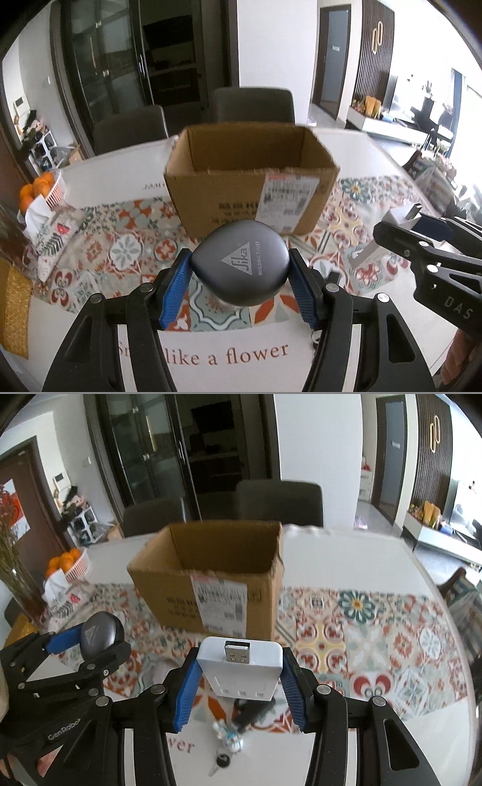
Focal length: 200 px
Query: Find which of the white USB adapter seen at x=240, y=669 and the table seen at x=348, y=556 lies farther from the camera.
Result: The table
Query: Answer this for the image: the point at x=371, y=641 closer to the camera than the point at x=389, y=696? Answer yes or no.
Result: No
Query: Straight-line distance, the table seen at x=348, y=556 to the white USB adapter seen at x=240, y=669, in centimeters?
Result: 51.1 centimeters
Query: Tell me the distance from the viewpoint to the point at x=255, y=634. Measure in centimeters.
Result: 30.6 centimeters
